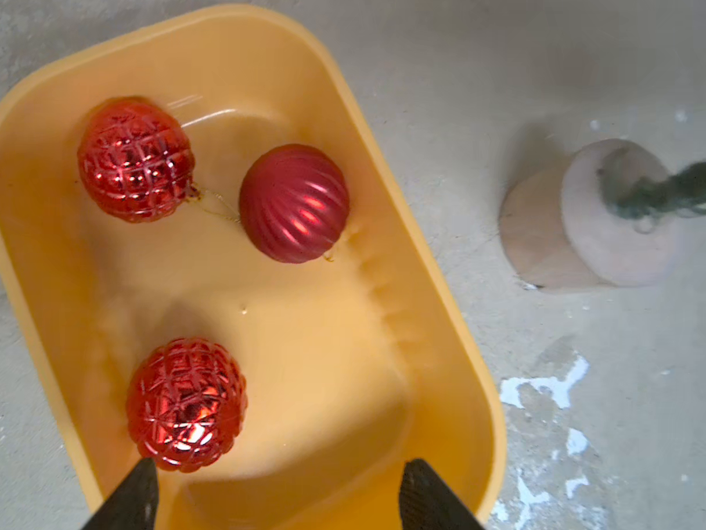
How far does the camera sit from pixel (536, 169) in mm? 288 millimetres
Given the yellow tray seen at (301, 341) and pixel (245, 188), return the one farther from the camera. The yellow tray seen at (301, 341)
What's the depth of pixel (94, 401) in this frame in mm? 152 millimetres
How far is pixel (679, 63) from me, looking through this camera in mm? 338 millimetres
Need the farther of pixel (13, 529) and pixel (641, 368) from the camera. Pixel (641, 368)
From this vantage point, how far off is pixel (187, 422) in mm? 159 millimetres
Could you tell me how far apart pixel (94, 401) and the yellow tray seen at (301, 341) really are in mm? 109 millimetres
